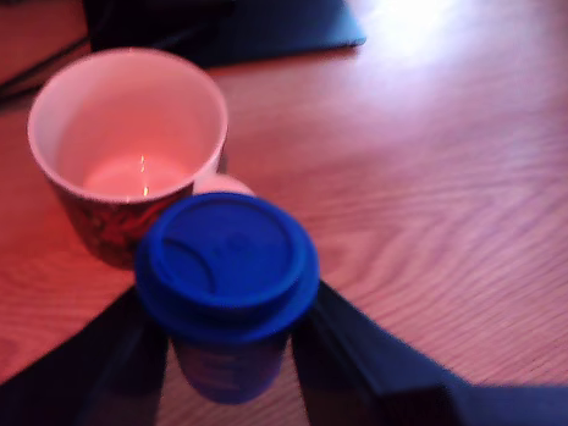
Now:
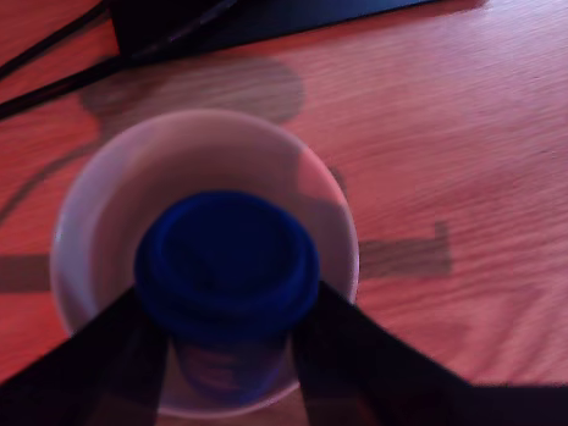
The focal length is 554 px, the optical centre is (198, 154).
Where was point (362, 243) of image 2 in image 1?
[265, 194]
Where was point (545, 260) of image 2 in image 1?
[404, 208]
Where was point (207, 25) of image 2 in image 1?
hidden
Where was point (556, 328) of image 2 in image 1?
[414, 254]
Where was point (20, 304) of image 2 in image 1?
[2, 226]
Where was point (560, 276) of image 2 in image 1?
[416, 219]
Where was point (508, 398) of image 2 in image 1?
on the gripper
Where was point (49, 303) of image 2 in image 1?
[24, 226]
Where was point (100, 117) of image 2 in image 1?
hidden
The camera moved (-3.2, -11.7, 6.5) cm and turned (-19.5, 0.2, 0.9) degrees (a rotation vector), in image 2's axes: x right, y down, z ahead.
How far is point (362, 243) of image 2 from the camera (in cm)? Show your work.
In image 1: (265, 194)
Lens distortion: small
With the camera's turn undone = (265, 194) rotated by (19.5, -0.2, -0.9) degrees = (264, 1)
Parallax in y = 1 - 243 = -242 px
Pixels from centre = 1 - 154 = -153 px
Depth = (focal length * move down - pixels from centre * move ahead) / parallax = (554 * (-11.7) - (-153) * 6.5) / (-242) = (-6481.8 - (-994.5)) / (-242) = -5487.3 / (-242) = 22.7 cm
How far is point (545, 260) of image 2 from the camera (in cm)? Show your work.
In image 1: (404, 208)
Lens distortion: small
With the camera's turn undone = (404, 208) rotated by (19.5, -0.2, -0.9) degrees = (407, 13)
Parallax in y = 13 - 260 = -247 px
Pixels from centre = 13 - 154 = -141 px
Depth = (focal length * move down - pixels from centre * move ahead) / parallax = (554 * (-11.7) - (-141) * 6.5) / (-247) = (-6481.8 - (-916.5)) / (-247) = -5565.3 / (-247) = 22.5 cm
